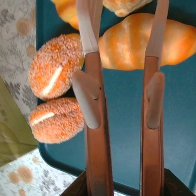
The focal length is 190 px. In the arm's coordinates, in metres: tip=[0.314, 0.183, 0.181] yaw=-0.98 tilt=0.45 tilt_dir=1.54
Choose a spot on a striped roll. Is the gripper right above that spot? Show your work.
Striped roll: at (179, 40)
Where the gripper would land: (125, 178)
Gap right in the picture ≈ 0.010 m
Gap up in the picture ≈ 0.087 m
Picture right, in the arm's axes = (cos(yaw), sin(yaw)) = (cos(-0.98), sin(-0.98)) = (0.557, -0.830)
Picture up, in the arm's axes = (-sin(yaw), cos(yaw)) = (0.830, 0.557)
Move = gap right × picture right + gap up × picture up = 0.010 × (0.557, -0.830) + 0.087 × (0.830, 0.557) = (0.078, 0.040) m
Goal = tip + move = (0.314, 0.183) + (0.078, 0.040) = (0.392, 0.223) m
Distance to move = √(0.078² + 0.040²) = 0.088 m
Lined up (within 0.02 m)? 0.088 ≥ 0.02, so no
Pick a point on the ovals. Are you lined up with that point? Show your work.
Ovals: at (54, 59)
Where the gripper would land: (125, 178)
Gap right in the picture ≈ -0.138 m
Gap up in the picture ≈ 0.073 m
Picture right, in the arm's axes = (cos(yaw), sin(yaw)) = (cos(-0.98), sin(-0.98)) = (0.557, -0.830)
Picture up, in the arm's axes = (-sin(yaw), cos(yaw)) = (0.830, 0.557)
Move = gap right × picture right + gap up × picture up = -0.138 × (0.557, -0.830) + 0.073 × (0.830, 0.557) = (-0.016, 0.155) m
Goal = tip + move = (0.314, 0.183) + (-0.016, 0.155) = (0.298, 0.338) m
Distance to move = √((-0.016)² + 0.155²) = 0.156 m
Lined up (within 0.02 m)? 0.156 ≥ 0.02, so no
